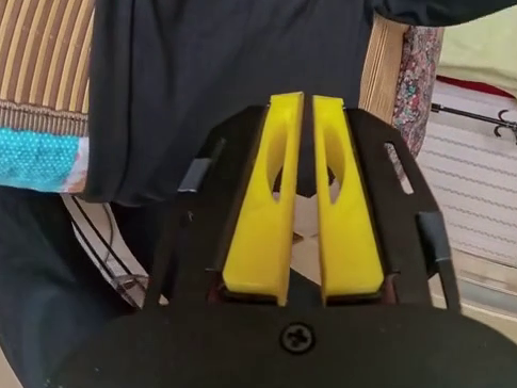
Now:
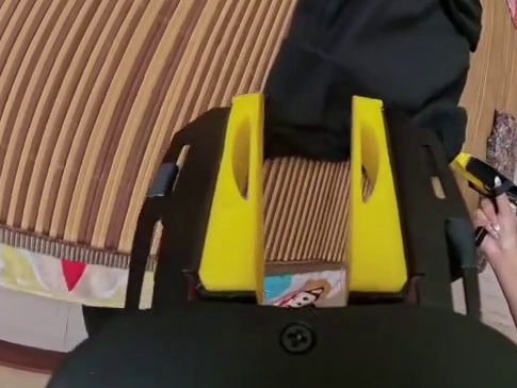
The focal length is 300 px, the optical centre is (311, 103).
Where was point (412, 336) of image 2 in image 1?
on the gripper
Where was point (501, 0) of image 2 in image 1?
out of view
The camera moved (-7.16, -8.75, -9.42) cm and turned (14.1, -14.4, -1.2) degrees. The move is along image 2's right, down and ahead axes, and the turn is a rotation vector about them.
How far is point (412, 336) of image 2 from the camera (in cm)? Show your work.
Match in image 1: it moves with the camera, so can't triangulate
Estimated depth ≈ 4.5 cm
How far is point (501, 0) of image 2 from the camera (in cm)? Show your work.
Match in image 1: out of view, so can't triangulate
Estimated depth ≈ 83.6 cm
